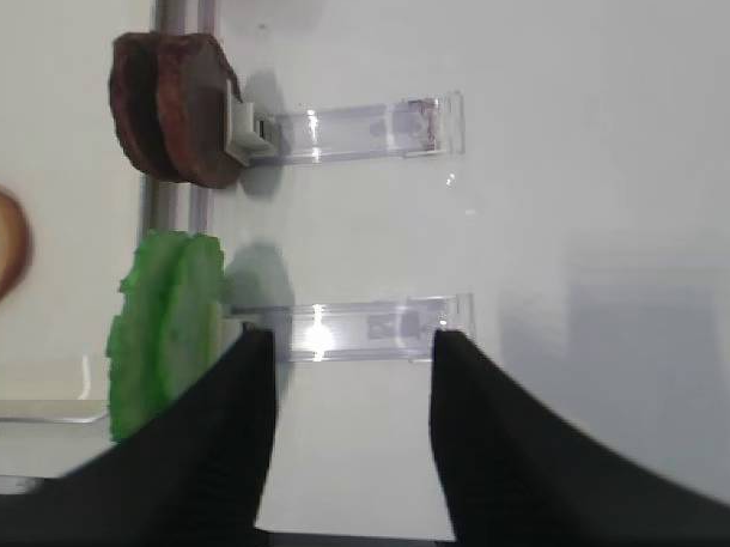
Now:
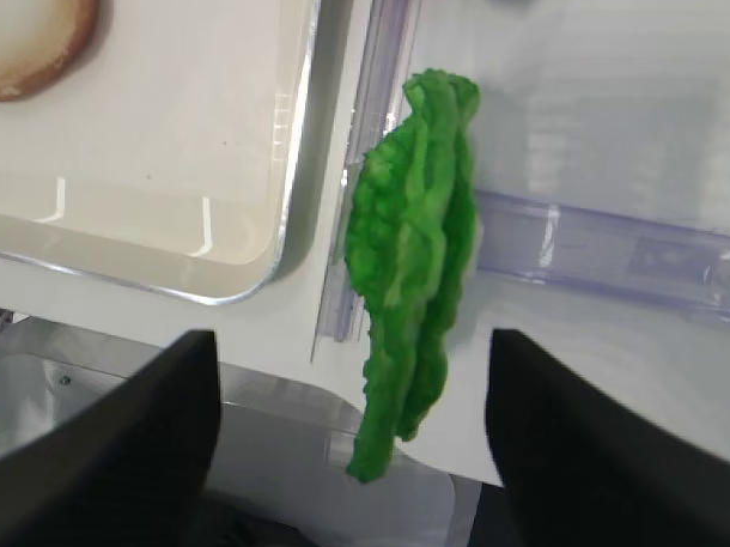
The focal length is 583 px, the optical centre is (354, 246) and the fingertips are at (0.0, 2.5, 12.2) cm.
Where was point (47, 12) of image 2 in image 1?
out of view
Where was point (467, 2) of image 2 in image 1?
[238, 202]
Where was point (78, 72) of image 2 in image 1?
[12, 292]
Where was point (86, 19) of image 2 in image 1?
[15, 256]
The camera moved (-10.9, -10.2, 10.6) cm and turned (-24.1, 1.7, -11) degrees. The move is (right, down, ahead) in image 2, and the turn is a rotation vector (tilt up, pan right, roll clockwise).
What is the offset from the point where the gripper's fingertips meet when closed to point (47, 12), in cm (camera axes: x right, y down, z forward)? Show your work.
Match in image 1: out of view, so can't triangulate
Depth ≈ 23.6 cm
Right of the camera = (x - centre x) * depth / focal length = (47 - 354) * 23.6 / 583 = -12.4 cm
Down from the camera = (y - centre y) * depth / focal length = (12 - 246) * 23.6 / 583 = -9.5 cm
Offset = (right, down, depth) - fingertips = (-12.4, -9.5, 23.6) - (0.0, 2.5, 12.2) = (-12.4, -12.0, 11.4) cm
Would closing now pinch that exact spot? no
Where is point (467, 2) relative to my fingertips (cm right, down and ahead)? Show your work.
Match in image 1: (238, 202)
Lens distortion: small
Corrected for the turn = (238, 202) rotated by (24.1, -1.7, 11) degrees = (240, -97)
Shift in x = 240 - 467 = -227 px
Pixels from centre = 240 - 354 = -114 px
Depth = (focal length * move right - pixels from centre * move ahead) / shift = (583 * (-10.9) - (-114) * 10.6) / (-227) = (-6354.7 - (-1208.4)) / (-227) = -5146.3 / (-227) = 22.7 cm
Right of the camera = (x - centre x) * depth / focal length = (467 - 354) * 22.7 / 583 = 4.4 cm
Down from the camera = (y - centre y) * depth / focal length = (2 - 246) * 22.7 / 583 = -9.5 cm
Offset = (right, down, depth) - fingertips = (4.4, -9.5, 22.7) - (0.0, 2.5, 12.2) = (4.4, -12.0, 10.5) cm
Would closing now pinch that exact spot? no
